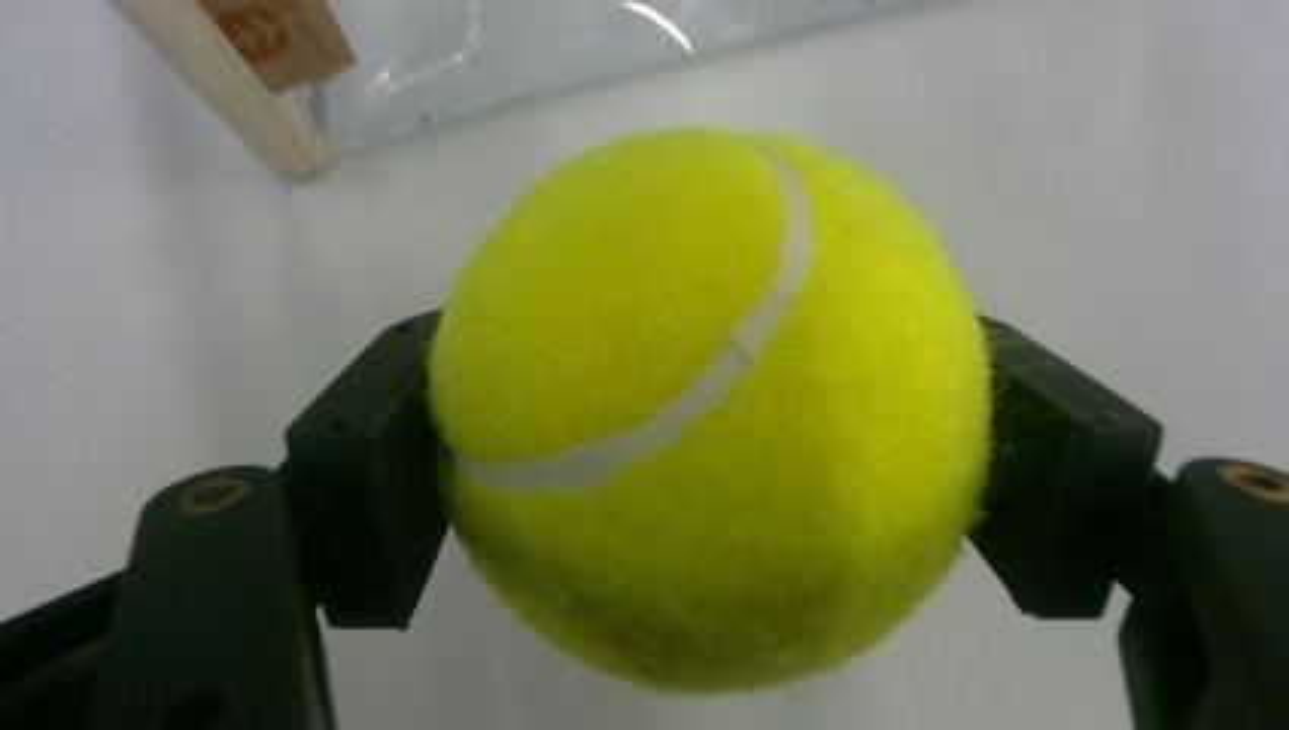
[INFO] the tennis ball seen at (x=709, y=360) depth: 6 centimeters.
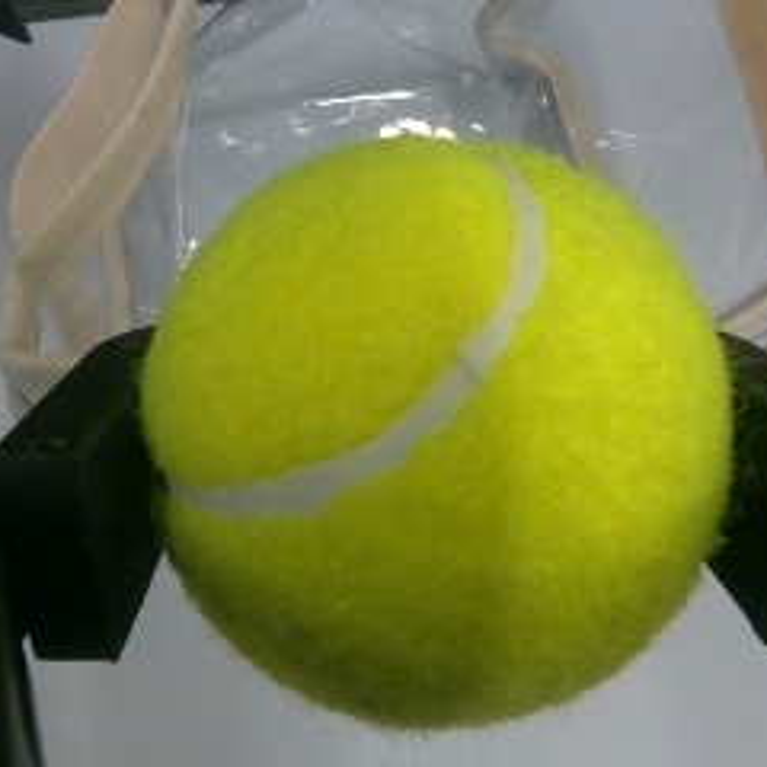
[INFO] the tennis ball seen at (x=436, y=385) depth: 6 centimeters.
